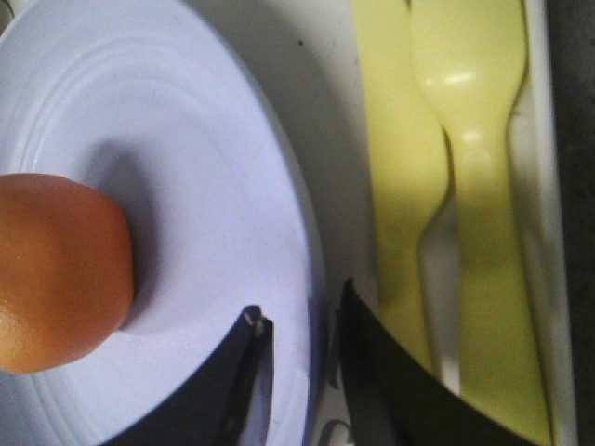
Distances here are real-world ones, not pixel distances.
Going straight from the point at [383, 38] to the point at [165, 354] covers 13.6 cm.
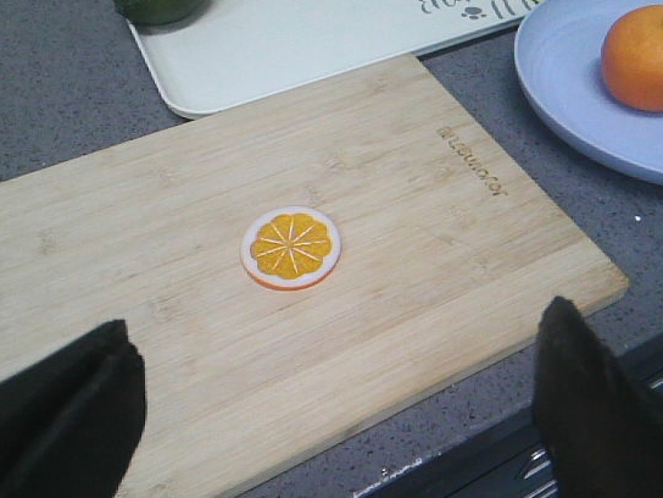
Going straight from the point at [299, 487] to the point at [372, 352] covers 7.2 cm.
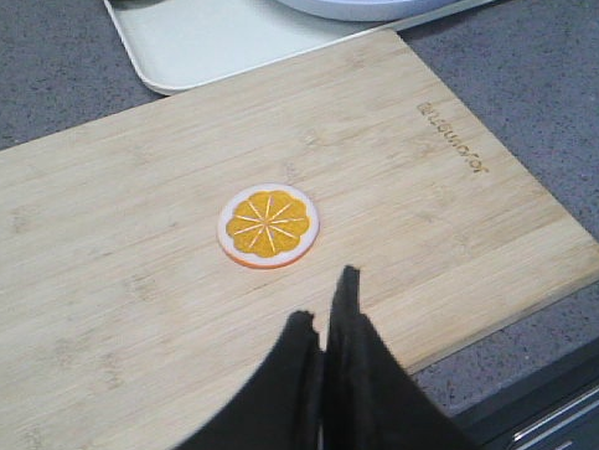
Going straight from the point at [361, 417] to the point at [41, 21] covers 50.6 cm.
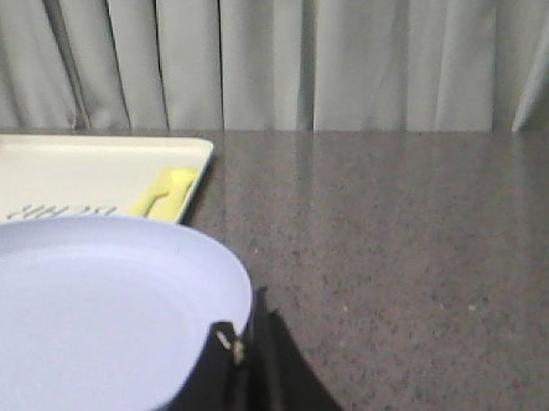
Going straight from the point at [114, 73] to the point at [185, 14] covers 11.9 cm.
